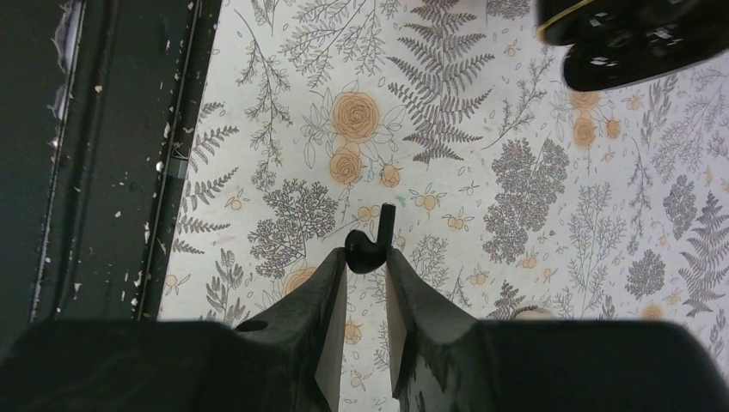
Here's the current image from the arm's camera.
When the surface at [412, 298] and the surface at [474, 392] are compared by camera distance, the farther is the surface at [412, 298].
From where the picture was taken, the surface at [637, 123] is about 393 mm away.
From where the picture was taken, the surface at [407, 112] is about 314 mm away.
